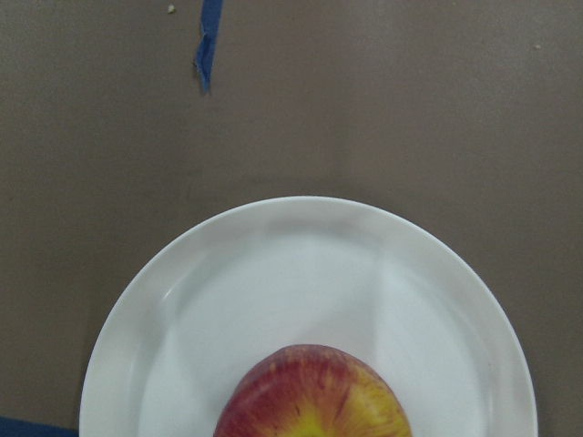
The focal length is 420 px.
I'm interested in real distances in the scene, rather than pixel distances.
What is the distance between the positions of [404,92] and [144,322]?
161 mm

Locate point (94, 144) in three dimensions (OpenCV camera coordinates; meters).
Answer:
(-0.096, -0.037, 0.205)

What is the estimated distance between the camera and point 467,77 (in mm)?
206

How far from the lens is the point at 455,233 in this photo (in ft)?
0.650

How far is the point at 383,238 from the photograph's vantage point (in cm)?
18.7

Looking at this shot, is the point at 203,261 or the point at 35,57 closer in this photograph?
the point at 203,261

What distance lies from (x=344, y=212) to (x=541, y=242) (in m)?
0.095

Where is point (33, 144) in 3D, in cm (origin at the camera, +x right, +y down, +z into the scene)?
(-12.6, -3.7, 20.6)

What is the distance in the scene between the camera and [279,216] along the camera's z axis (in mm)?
185

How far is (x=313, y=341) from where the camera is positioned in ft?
0.625

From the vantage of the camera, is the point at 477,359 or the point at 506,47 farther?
the point at 506,47

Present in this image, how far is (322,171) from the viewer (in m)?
0.202

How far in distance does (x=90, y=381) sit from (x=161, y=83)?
139mm

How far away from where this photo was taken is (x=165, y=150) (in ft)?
0.670

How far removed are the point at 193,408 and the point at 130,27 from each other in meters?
0.185

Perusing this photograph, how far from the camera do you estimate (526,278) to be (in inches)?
7.70

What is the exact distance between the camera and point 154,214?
0.661 ft

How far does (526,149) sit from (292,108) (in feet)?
0.371

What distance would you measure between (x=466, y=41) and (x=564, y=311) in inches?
5.37

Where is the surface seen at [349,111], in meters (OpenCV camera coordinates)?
(0.028, -0.053, 0.205)

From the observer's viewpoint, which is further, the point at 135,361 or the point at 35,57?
the point at 35,57
